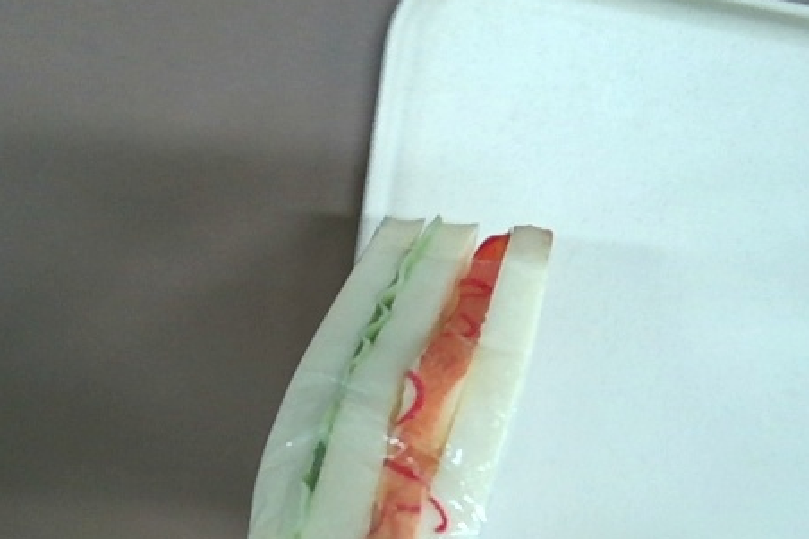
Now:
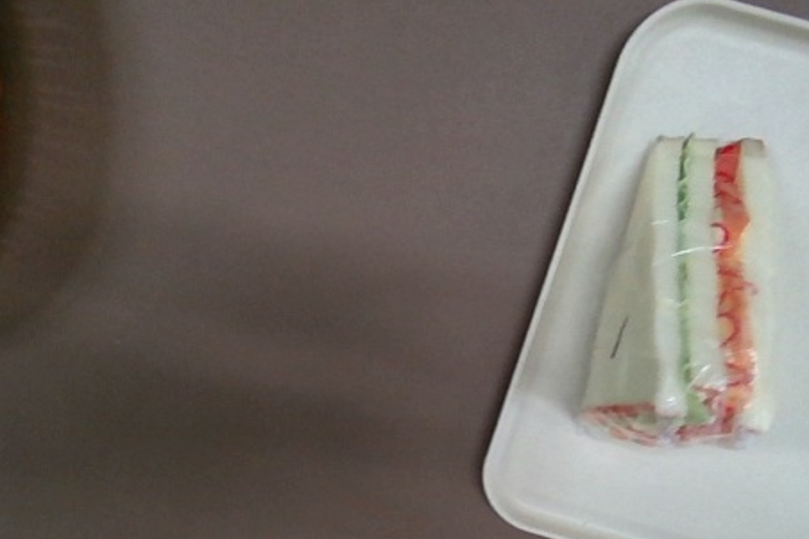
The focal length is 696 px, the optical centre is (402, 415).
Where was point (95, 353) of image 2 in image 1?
out of view
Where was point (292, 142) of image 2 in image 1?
out of view
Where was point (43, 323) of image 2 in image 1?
out of view
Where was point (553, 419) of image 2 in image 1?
hidden
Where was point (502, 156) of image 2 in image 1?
[263, 179]
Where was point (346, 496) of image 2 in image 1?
out of view
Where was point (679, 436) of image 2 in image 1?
moved
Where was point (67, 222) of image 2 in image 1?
out of view
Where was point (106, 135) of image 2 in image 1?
out of view
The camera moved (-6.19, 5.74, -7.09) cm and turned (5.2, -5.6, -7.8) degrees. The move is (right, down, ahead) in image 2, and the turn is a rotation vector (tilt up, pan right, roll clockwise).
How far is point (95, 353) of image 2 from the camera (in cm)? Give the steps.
Match in image 1: out of view, so can't triangulate
Estimated depth ≈ 39.1 cm
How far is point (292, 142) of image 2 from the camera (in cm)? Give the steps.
Match in image 1: out of view, so can't triangulate
Estimated depth ≈ 34.0 cm
